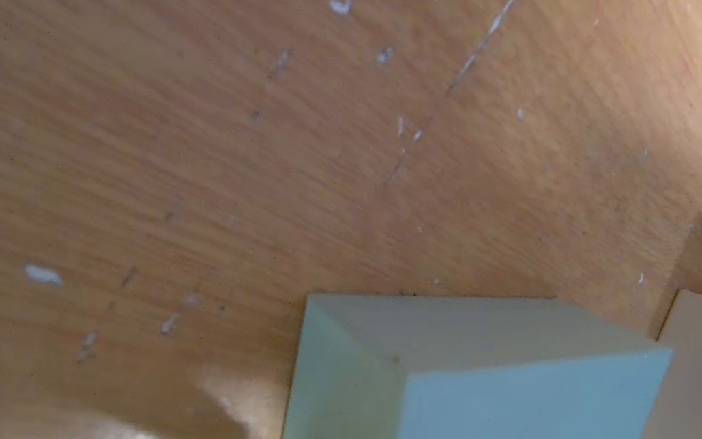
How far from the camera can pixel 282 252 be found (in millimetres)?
91

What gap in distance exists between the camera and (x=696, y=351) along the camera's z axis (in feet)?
0.606

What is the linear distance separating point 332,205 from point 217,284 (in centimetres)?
2.7

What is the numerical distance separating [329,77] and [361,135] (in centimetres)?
1.3

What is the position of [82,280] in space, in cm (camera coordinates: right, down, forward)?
(-4.3, 1.0, 7.3)

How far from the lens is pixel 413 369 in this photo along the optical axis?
2.83 inches

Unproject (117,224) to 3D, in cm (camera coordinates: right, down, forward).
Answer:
(-3.8, 0.1, 7.4)

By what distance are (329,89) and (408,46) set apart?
0.77 inches

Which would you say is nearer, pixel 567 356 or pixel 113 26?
pixel 113 26

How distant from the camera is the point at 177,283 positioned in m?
0.081

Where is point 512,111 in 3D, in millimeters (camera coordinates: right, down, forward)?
(39, -24, 116)

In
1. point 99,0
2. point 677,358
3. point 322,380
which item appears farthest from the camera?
point 677,358

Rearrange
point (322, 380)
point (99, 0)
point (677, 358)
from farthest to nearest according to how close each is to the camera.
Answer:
point (677, 358) → point (322, 380) → point (99, 0)

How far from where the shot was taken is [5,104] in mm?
64

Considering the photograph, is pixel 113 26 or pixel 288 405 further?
pixel 288 405

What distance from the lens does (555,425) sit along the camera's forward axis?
9.3 centimetres

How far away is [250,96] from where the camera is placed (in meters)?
0.081

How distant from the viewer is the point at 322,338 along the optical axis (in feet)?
0.294

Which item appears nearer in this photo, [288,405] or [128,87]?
[128,87]

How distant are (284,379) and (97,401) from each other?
0.036 m

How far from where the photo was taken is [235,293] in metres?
0.087

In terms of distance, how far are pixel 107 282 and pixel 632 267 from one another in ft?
0.562

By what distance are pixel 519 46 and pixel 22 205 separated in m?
0.104
